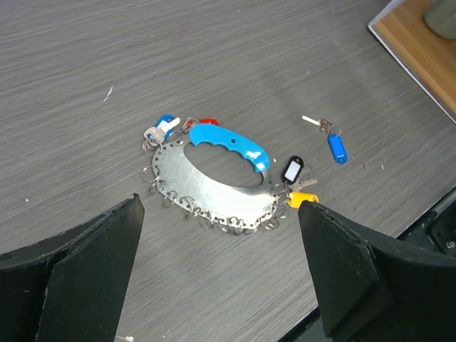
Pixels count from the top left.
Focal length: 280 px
Which side should I shove the blue-tagged key at (326, 127) from, left or right, so it slides out of the frame across the more distant side edge? Answer in JSON. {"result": "right"}
In a top-to-bottom list of what's in the photo, would the blue-tagged key at (326, 127) be placed after the yellow-tagged key at (293, 199)? Answer in JSON. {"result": "no"}
If the photo were mistakenly rotated 180 degrees and then flipped left-to-right, which side of centre would the blue-tagged key at (326, 127) be on, right or left? Answer in JSON. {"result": "right"}
